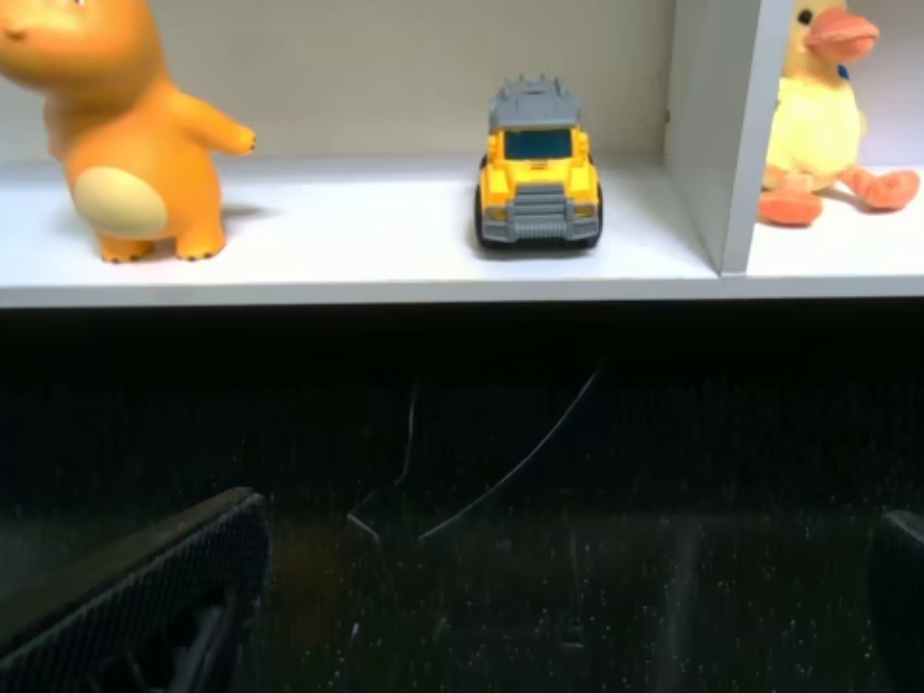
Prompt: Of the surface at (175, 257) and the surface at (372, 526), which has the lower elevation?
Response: The surface at (372, 526)

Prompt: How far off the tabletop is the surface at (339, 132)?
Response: ~11.5 cm

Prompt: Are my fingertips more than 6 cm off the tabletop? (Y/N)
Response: Y

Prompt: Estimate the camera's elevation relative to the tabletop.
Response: ~22.9 cm

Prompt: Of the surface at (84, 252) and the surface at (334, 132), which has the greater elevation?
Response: The surface at (334, 132)

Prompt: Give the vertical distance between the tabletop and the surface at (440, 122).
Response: ~12.0 cm

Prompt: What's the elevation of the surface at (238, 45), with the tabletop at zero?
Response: ~17.4 cm

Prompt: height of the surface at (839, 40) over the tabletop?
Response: ~18.0 cm

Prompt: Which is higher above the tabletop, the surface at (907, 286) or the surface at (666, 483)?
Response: The surface at (907, 286)

